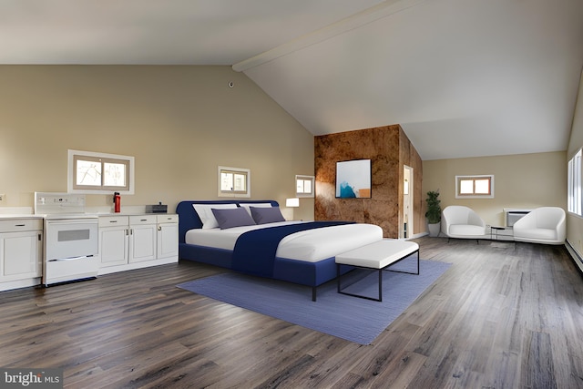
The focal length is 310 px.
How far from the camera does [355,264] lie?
332 centimetres

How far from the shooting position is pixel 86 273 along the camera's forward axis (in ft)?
13.0

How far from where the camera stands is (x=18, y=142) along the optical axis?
3906mm

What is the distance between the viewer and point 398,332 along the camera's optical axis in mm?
2463

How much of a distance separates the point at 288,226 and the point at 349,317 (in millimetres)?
2157

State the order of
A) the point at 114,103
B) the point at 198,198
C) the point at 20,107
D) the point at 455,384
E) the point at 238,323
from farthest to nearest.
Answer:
the point at 198,198 → the point at 114,103 → the point at 20,107 → the point at 238,323 → the point at 455,384

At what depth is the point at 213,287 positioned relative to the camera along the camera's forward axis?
3.71 meters

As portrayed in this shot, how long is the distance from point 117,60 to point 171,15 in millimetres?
1659

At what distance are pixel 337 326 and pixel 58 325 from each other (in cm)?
229

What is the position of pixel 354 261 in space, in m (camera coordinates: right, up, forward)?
(0.68, -0.72, 3.33)

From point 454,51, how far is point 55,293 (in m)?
6.48

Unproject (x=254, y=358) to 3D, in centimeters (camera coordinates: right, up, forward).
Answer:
(-24, -108, 205)

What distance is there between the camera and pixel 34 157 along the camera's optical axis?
4020mm

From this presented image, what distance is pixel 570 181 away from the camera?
6379mm

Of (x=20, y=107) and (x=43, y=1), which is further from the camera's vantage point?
(x=20, y=107)

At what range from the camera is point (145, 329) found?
2496mm

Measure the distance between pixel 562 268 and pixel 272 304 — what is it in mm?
4557

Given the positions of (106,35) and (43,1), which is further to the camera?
(106,35)

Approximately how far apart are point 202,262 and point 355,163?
4.76 meters

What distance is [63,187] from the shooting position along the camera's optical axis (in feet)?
14.0

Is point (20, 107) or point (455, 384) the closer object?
point (455, 384)

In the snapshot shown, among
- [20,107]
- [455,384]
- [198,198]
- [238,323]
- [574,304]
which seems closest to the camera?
[455,384]

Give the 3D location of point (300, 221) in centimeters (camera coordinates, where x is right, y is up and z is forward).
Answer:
(17, -54, 619)
